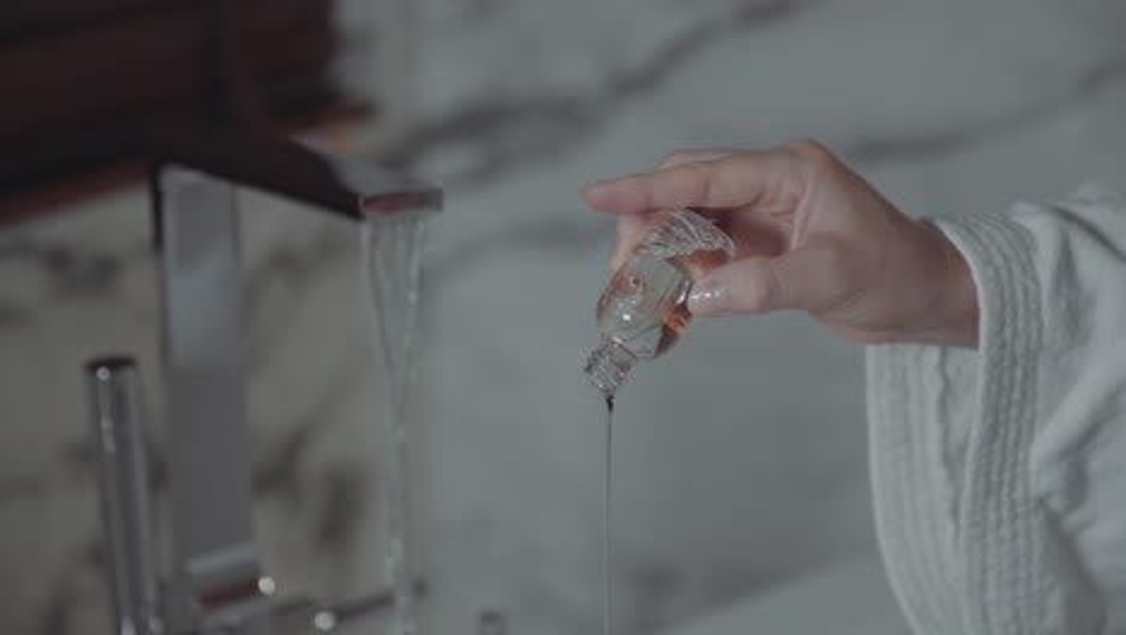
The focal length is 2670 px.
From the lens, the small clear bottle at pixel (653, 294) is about 1.034 m away.
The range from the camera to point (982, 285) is 1.147 m.
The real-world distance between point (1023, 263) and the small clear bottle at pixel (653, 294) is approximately 0.213 m.
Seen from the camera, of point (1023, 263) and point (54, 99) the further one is point (54, 99).
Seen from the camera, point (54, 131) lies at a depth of 1.388 m.
